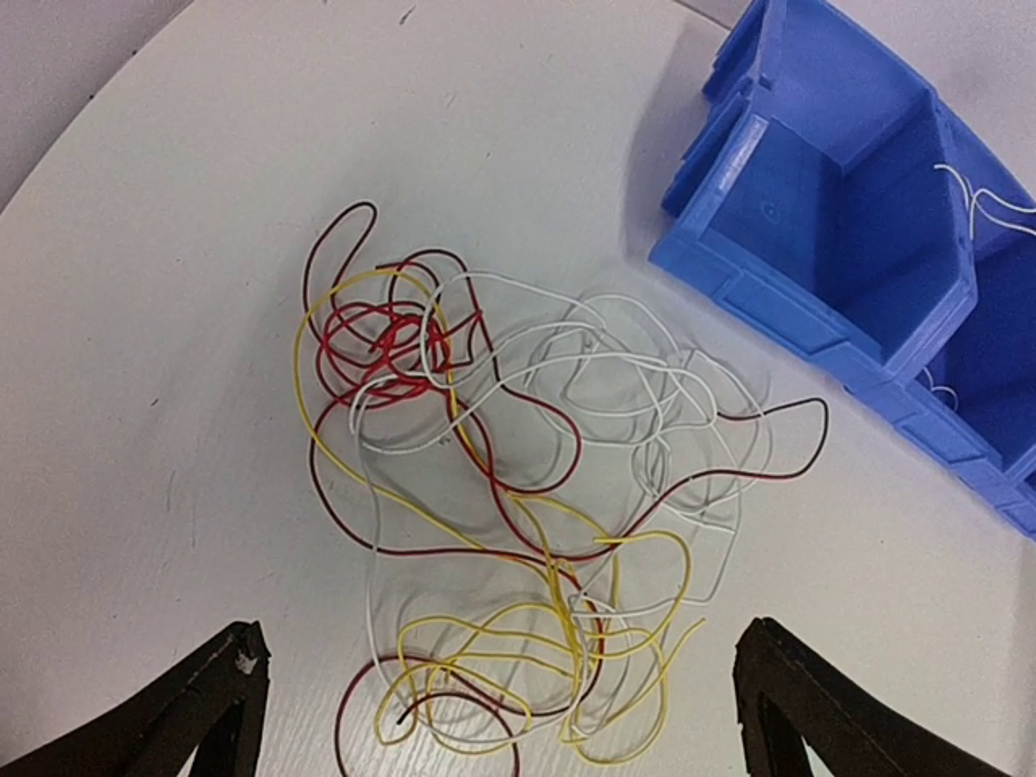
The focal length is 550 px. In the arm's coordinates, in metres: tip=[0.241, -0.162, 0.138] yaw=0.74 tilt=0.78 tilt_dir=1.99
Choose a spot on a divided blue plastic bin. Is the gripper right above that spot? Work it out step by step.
Divided blue plastic bin: pixel (821, 225)
Going straight down, the gripper lands at: (408, 592)
Error right in the image ~ 0.281 m
Error up in the image ~ 0.229 m
Image right, in the arm's axes = (cos(yaw), sin(yaw)) = (cos(0.74), sin(0.74)) = (0.738, 0.674)
Image up, in the arm's axes = (-sin(yaw), cos(yaw)) = (-0.674, 0.738)
Move = error right * image right + error up * image up = 0.281 * (0.738, 0.674) + 0.229 * (-0.674, 0.738) = (0.053, 0.358) m
New position = tip + move = (0.241, -0.162) + (0.053, 0.358) = (0.294, 0.196) m
Length of the move = sqrt(0.053**2 + 0.358**2) = 0.362 m
Lined up (within 0.02 m)? 0.362 >= 0.02, so no
